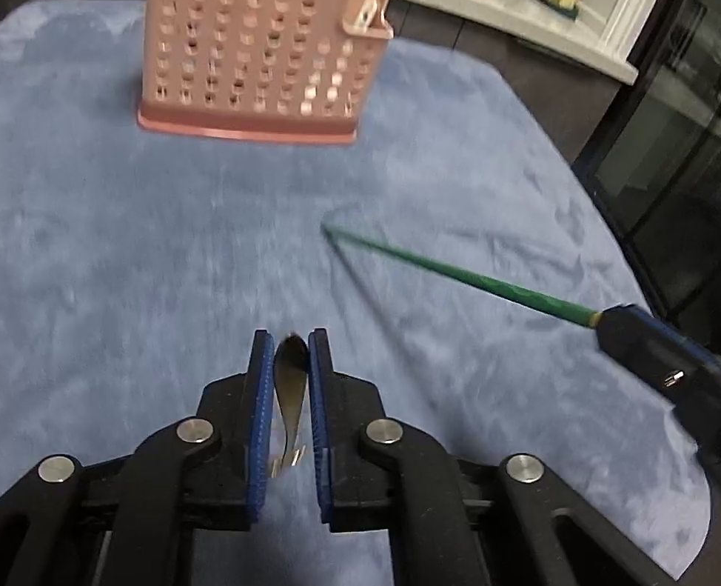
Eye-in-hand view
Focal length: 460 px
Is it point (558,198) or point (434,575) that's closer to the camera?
point (434,575)

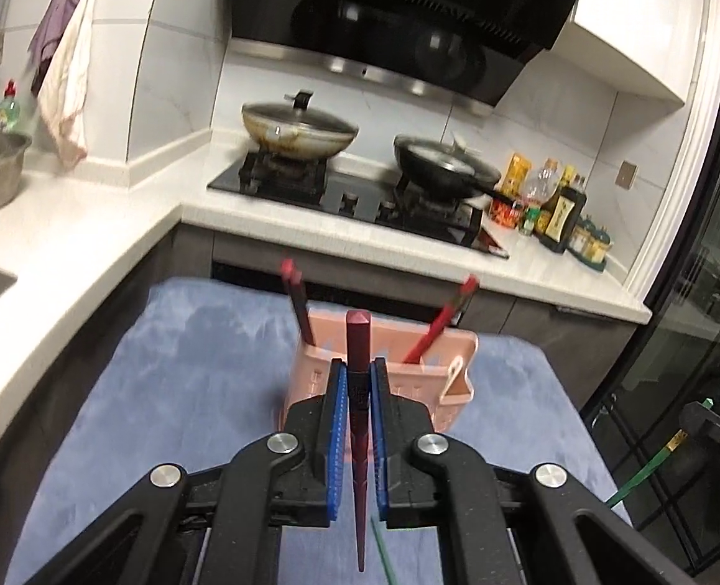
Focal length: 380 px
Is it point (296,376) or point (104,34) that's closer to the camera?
point (296,376)

